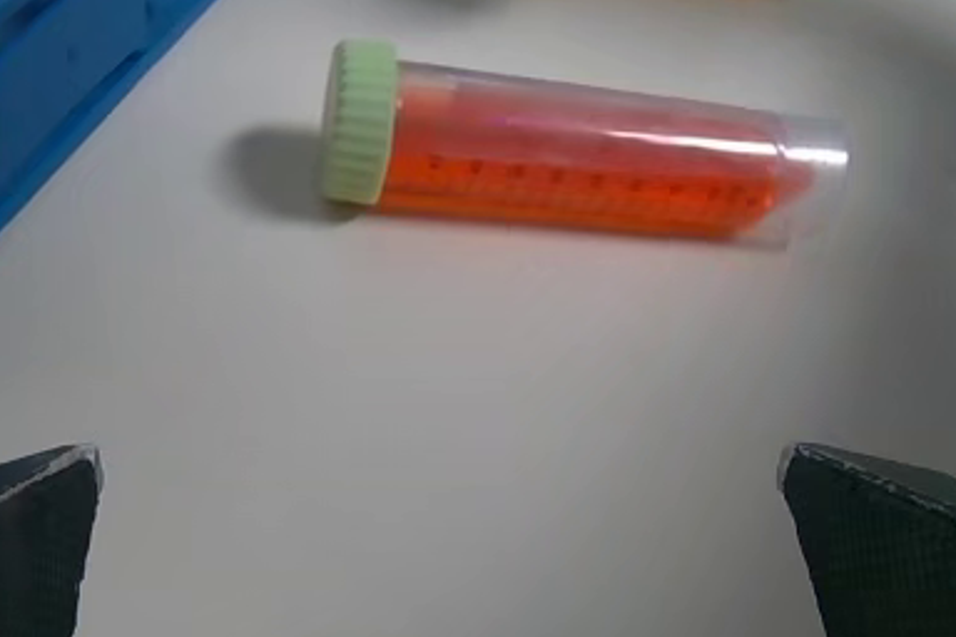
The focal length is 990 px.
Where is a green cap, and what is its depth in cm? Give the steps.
Pixel: (364, 73)
Edges: (349, 201), (368, 40)
Size in the image = sqrt((368 - 349)^2 + (201 - 40)^2) = 162 px
True size: about 3.4 cm
Distance = focal length * true size / size in the image = 990 * 3.4 / 162 = 20.8 cm
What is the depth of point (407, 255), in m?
0.211
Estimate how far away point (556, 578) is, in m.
0.162
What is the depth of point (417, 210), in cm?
22.1
